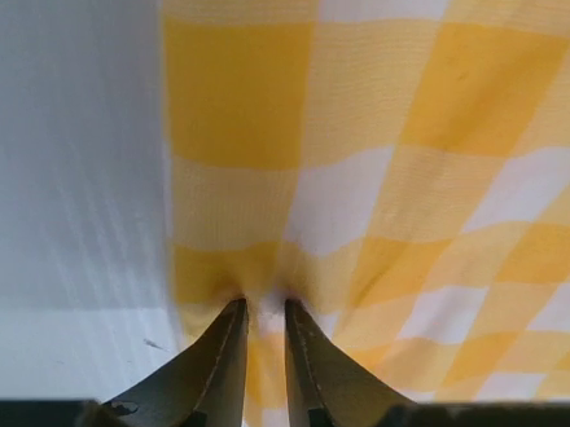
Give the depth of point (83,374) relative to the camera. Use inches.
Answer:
The depth is 6.4 inches.
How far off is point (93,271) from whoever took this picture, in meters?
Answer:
Somewhere near 0.131 meters.
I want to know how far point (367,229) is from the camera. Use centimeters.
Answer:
Estimated at 13.1 centimeters.
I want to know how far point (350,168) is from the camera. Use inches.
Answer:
About 4.6 inches.
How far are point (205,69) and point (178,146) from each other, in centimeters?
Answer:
Close to 1.9 centimeters.
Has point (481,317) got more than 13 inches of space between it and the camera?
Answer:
No.
